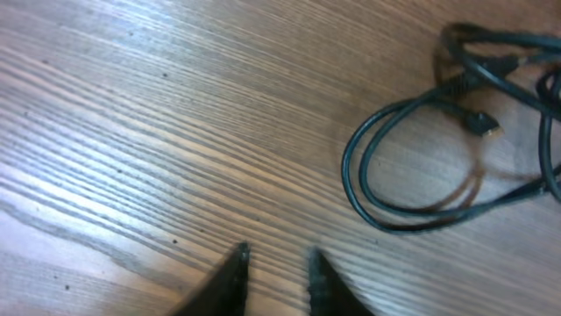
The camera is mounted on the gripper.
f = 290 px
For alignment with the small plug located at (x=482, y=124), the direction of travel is right.
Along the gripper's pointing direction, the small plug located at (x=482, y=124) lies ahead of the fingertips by 12.9 cm.
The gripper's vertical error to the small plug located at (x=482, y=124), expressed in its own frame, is 0.3 cm up.
